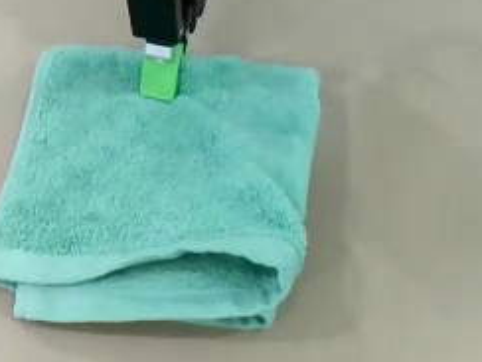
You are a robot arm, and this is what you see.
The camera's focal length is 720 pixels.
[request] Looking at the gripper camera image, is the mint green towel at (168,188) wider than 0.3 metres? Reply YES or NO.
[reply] NO
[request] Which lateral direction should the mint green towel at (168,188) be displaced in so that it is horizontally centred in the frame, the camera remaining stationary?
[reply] right
